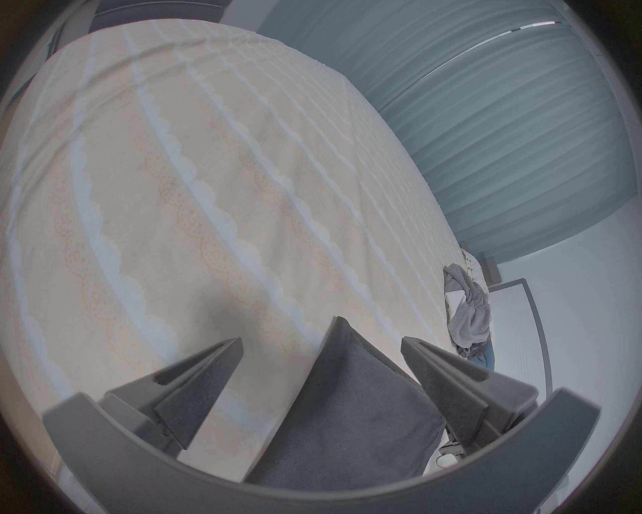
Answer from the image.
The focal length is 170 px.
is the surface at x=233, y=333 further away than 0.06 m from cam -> Yes.
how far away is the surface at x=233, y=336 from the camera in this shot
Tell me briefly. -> Roughly 0.097 m.
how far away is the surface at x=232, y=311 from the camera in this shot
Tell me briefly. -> Depth: 0.102 m.
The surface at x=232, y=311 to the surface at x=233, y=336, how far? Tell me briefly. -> Approximately 0.016 m.
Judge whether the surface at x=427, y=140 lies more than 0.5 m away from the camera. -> Yes.
